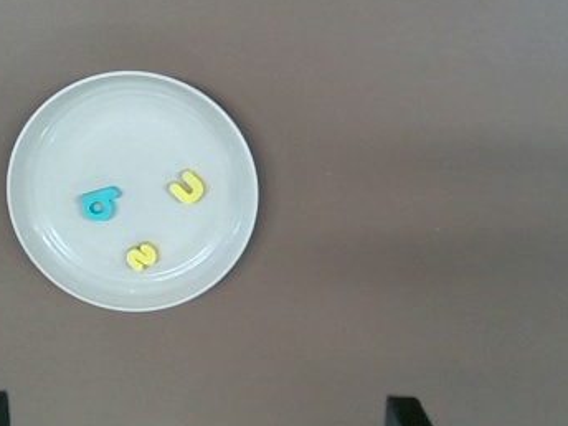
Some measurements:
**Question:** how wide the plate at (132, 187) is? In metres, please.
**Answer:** 0.199 metres

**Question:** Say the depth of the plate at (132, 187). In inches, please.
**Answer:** 20.9 inches

